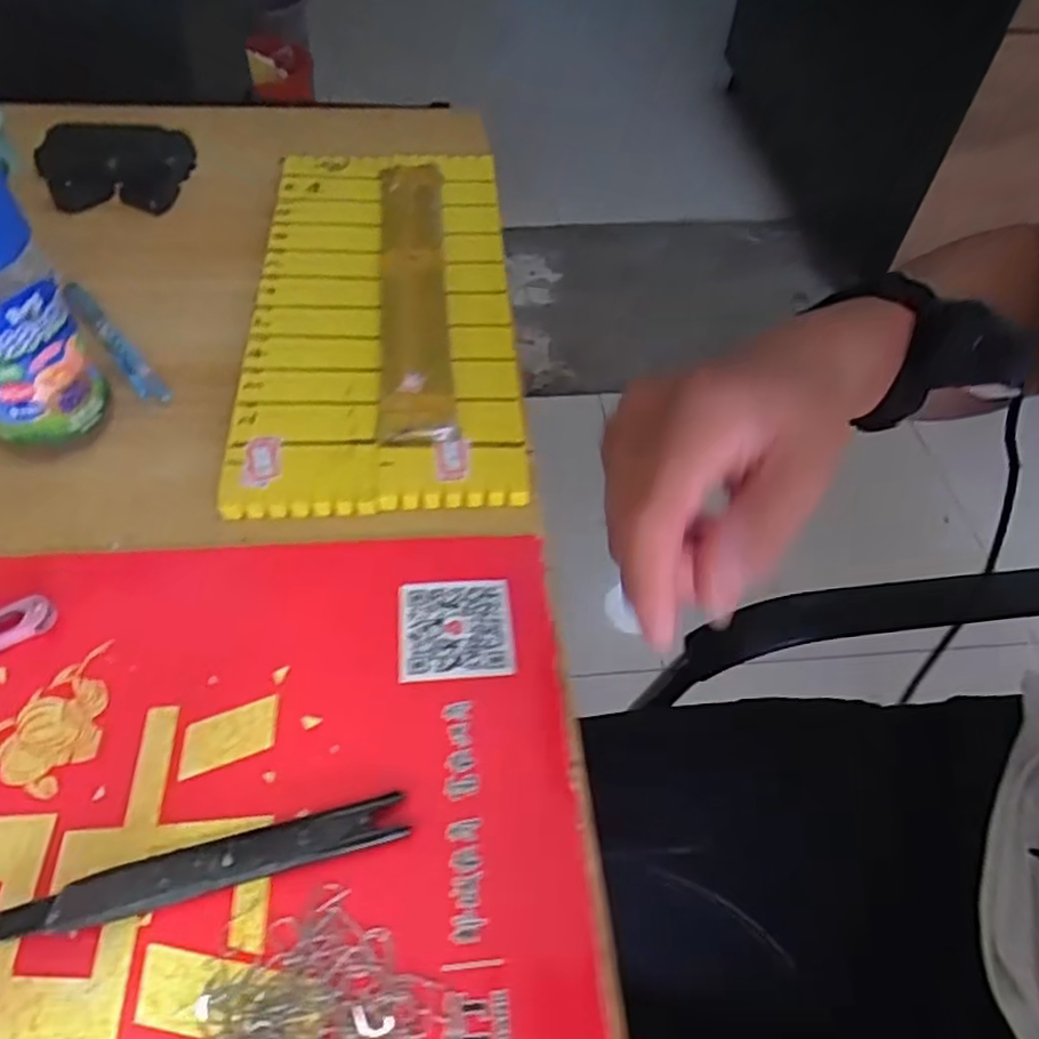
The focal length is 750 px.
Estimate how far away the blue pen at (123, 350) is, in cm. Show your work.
Edge pixels: (66, 282), (162, 402)
Physical span across the view ≈ 9.5 cm
Apparent span = √((162 − 66)² + (402 − 282)²) = 154 px
Distance from the camera = focal length × physical span / apparent span = 750 × 9.5 / 154 = 46.3 cm
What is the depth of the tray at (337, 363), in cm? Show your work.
Edge pixels: (373, 158), (373, 515)
Physical span across the view ≈ 23.3 cm
Apparent span = 515 − 158 = 357 px
Distance from the camera = focal length × physical span / apparent span = 750 × 23.3 / 357 = 48.9 cm
